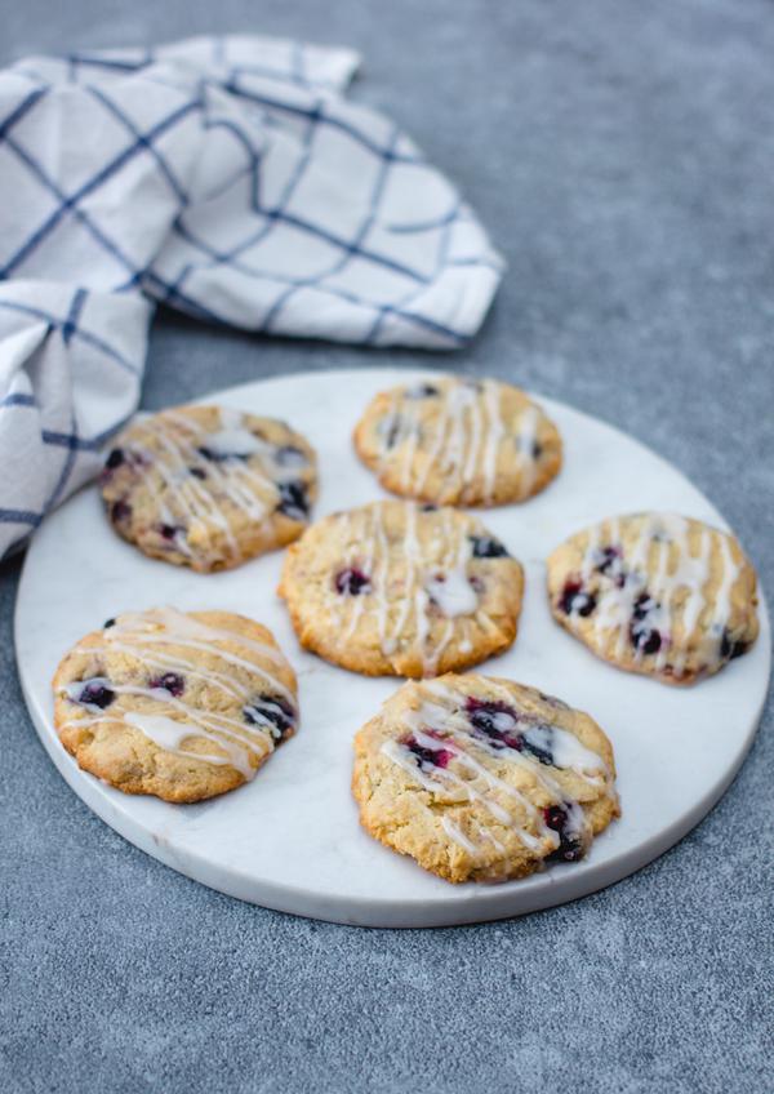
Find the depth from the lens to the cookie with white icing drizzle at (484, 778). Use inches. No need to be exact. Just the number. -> 23
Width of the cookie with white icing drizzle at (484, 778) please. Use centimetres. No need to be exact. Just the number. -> 8
